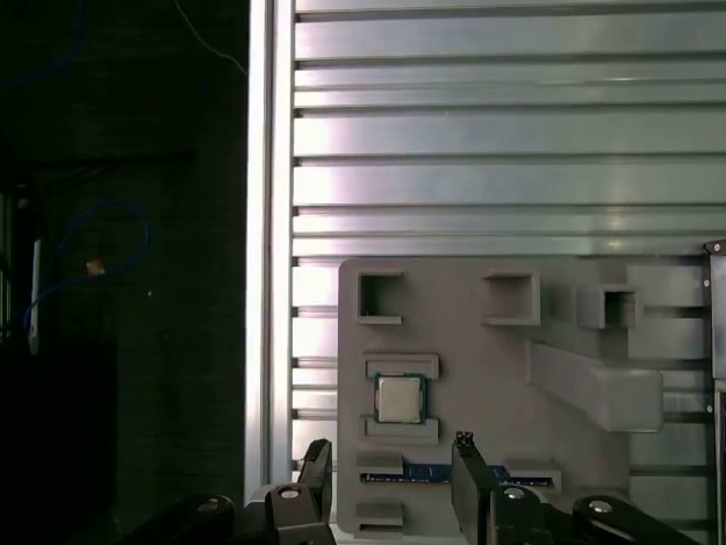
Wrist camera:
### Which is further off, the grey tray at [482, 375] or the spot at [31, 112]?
the spot at [31, 112]

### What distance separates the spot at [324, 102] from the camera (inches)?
14.7 in

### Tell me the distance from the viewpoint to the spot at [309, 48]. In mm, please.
377 mm

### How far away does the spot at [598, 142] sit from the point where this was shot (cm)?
35.8 cm

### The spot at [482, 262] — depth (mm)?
352 mm

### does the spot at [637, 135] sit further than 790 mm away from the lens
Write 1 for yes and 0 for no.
0

